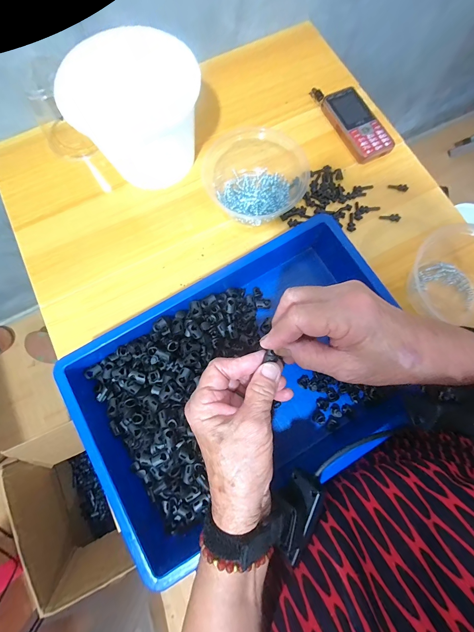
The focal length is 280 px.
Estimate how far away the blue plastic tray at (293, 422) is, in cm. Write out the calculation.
Edges: (94, 471), (397, 302)
Actual size across the view ~ 41.5 cm
Apparent size = sqrt((397 - 94)**2 + (471 - 302)**2) = 347 px
Depth = focal length * actual size / apparent size = 280 * 41.5 / 347 = 33.5 cm
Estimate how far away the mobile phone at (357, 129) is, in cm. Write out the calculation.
Edges: (333, 92), (380, 156)
Actual size across the view ~ 12.2 cm
Apparent size = sqrt((380 - 333)**2 + (156 - 92)**2) = 79 px
Depth = focal length * actual size / apparent size = 280 * 12.2 / 79 = 43.2 cm
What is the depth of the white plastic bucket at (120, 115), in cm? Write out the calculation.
Edges: (138, 25), (138, 188)
Actual size across the view ~ 22.0 cm
Apparent size = 188 - 25 = 163 px
Depth = focal length * actual size / apparent size = 280 * 22.0 / 163 = 37.8 cm
